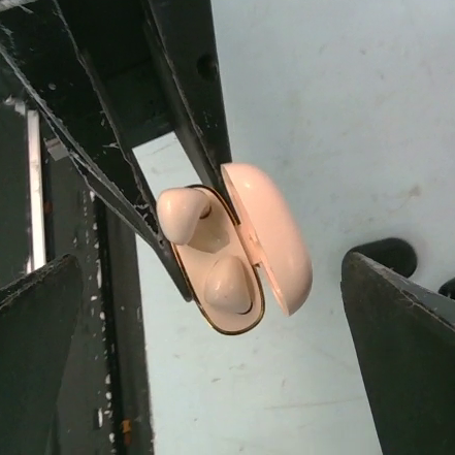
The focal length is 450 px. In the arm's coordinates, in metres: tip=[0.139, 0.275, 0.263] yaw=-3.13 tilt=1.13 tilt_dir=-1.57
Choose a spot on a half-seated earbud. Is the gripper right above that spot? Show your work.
Half-seated earbud: pixel (182, 202)
Spot straight below the gripper: (209, 261)
Gap right in the picture ≈ -0.009 m
Gap up in the picture ≈ 0.015 m
Picture right, in the arm's axes = (cos(yaw), sin(yaw)) = (cos(-3.13), sin(-3.13)) = (-1.000, -0.012)
Picture up, in the arm's axes = (-sin(yaw), cos(yaw)) = (0.012, -1.000)
Move = gap right · picture right + gap up · picture up = -0.009 · (-1.000, -0.012) + 0.015 · (0.012, -1.000) = (0.009, -0.015) m
Goal = tip + move = (0.139, 0.275) + (0.009, -0.015) = (0.148, 0.260) m
Distance to move = √(0.009² + (-0.015)²) = 0.017 m
Lined up (within 0.02 m)? 0.017 < 0.02, so yes
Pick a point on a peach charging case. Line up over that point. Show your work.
Peach charging case: pixel (261, 240)
Spot straight below the gripper: (209, 261)
Gap right in the picture ≈ 0.015 m
Gap up in the picture ≈ 0.004 m
Picture right, in the arm's axes = (cos(yaw), sin(yaw)) = (cos(-3.13), sin(-3.13)) = (-1.000, -0.012)
Picture up, in the arm's axes = (-sin(yaw), cos(yaw)) = (0.012, -1.000)
Move = gap right · picture right + gap up · picture up = 0.015 · (-1.000, -0.012) + 0.004 · (0.012, -1.000) = (-0.015, -0.004) m
Goal = tip + move = (0.139, 0.275) + (-0.015, -0.004) = (0.124, 0.271) m
Distance to move = √((-0.015)² + (-0.004)²) = 0.016 m
Lined up before the move (within 0.02 m)? 0.016 < 0.02, so yes
